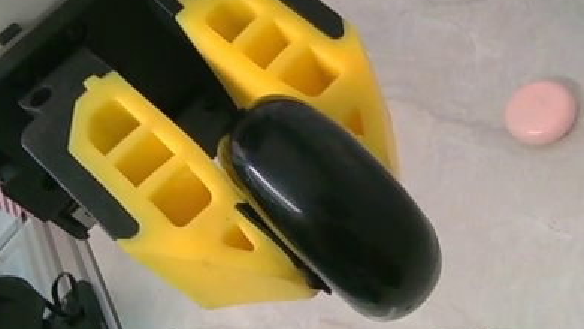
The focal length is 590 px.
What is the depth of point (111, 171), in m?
0.122
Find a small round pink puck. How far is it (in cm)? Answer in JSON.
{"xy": [541, 109], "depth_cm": 41.6}
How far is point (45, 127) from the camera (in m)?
0.129
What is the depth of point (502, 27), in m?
0.495
